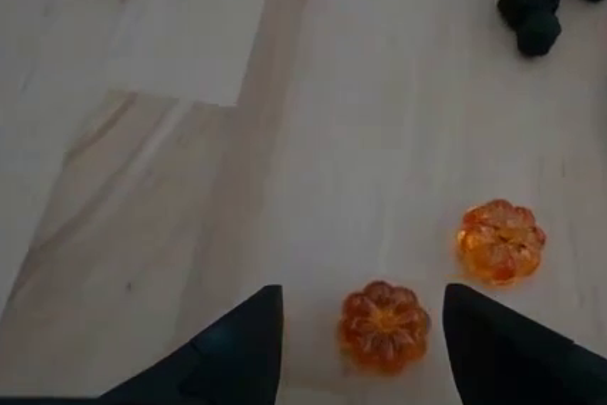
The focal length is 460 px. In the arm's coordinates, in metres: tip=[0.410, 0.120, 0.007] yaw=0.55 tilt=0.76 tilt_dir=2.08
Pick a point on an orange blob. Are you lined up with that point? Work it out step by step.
Orange blob: at (384, 327)
Where the gripper would land if lowered straight down: (354, 314)
Offset right in the picture ≈ 0.007 m
Offset up in the picture ≈ -0.003 m
Picture right, in the arm's axes = (cos(yaw), sin(yaw)) = (cos(0.55), sin(0.55)) = (0.853, 0.523)
Picture up, in the arm's axes = (-sin(yaw), cos(yaw)) = (-0.523, 0.853)
Move = offset right × picture right + offset up × picture up = 0.007 × (0.853, 0.523) + (-0.003) × (-0.523, 0.853) = (0.008, 0.001) m
New position = tip + move = (0.410, 0.120) + (0.008, 0.001) = (0.418, 0.121) m
Distance to move = √(0.008² + 0.001²) = 0.008 m
Lined up (within 0.02 m)? 0.008 < 0.02, so yes
